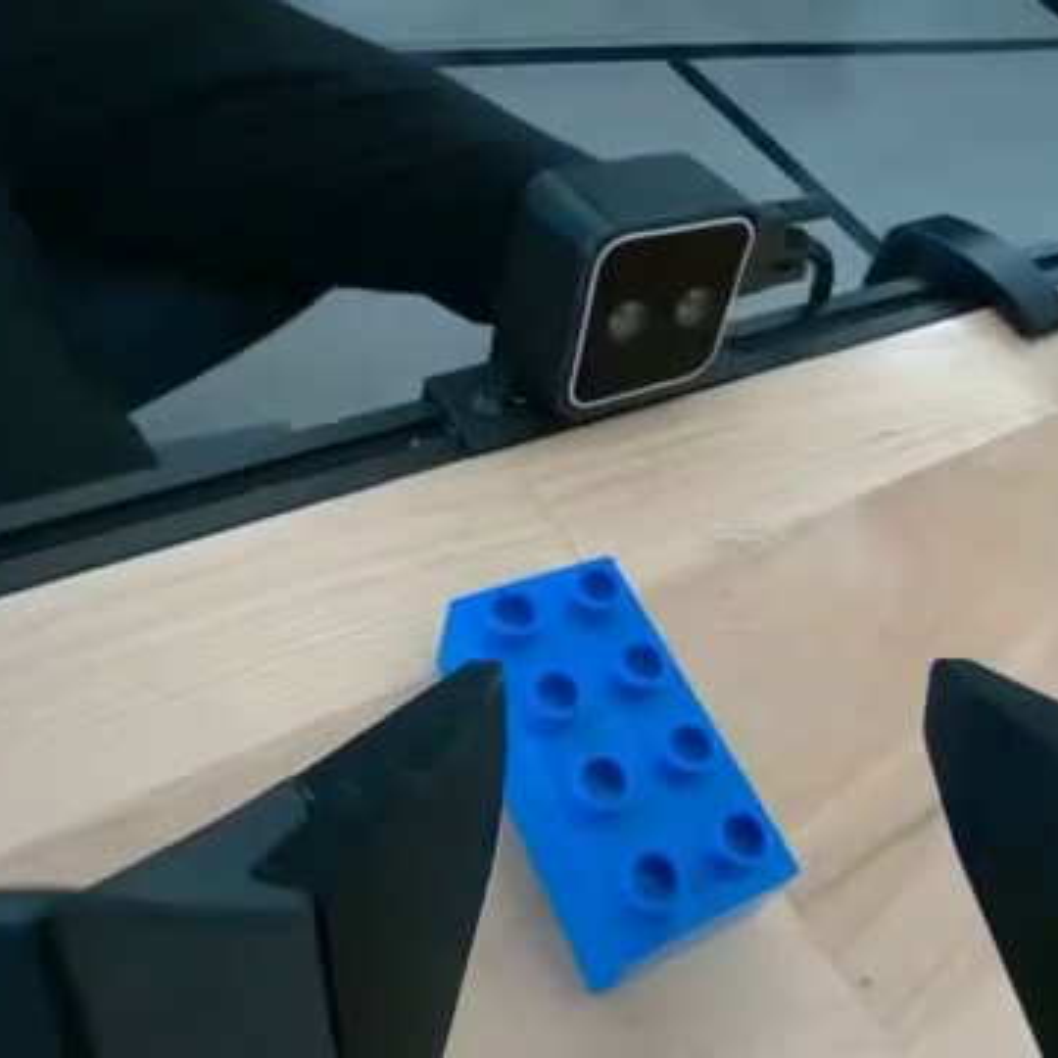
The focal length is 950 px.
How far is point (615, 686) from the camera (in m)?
0.165
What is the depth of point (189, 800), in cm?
15.4
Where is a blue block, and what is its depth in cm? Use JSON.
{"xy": [650, 833], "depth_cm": 15.0}
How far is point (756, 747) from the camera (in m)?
0.188
